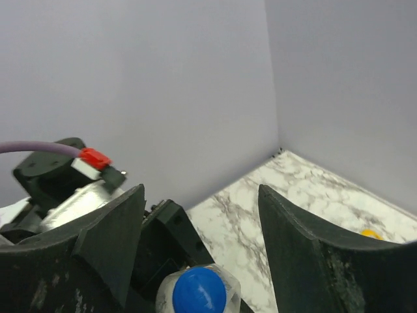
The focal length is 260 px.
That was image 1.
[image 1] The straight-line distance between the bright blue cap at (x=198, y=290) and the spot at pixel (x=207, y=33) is 70.8 cm.
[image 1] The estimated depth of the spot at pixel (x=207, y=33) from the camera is 70.2 cm.
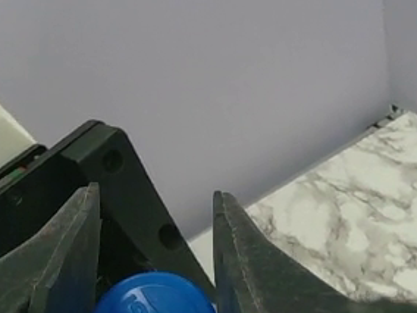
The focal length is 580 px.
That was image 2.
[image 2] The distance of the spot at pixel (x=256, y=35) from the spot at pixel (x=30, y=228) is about 68.7 cm.
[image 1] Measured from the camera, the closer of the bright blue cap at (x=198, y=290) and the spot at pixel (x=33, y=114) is the bright blue cap at (x=198, y=290).
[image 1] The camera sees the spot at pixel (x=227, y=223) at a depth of 81.3 cm.
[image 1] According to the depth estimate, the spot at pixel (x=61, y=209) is 14.9 cm from the camera.
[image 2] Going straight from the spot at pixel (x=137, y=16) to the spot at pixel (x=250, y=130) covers 27.4 cm.
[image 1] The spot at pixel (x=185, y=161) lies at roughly 84.1 cm from the camera.
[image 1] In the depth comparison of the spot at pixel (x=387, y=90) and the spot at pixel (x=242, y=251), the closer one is the spot at pixel (x=387, y=90).
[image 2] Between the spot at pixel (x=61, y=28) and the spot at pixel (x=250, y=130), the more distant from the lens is the spot at pixel (x=250, y=130).
